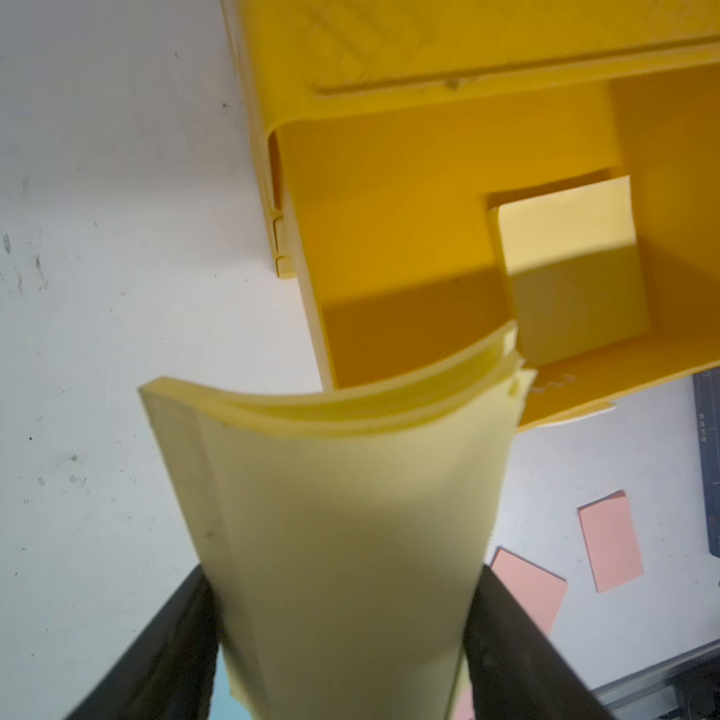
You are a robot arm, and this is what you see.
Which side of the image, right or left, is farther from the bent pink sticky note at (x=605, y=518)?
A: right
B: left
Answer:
B
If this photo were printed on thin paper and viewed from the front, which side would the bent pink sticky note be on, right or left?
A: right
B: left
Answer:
A
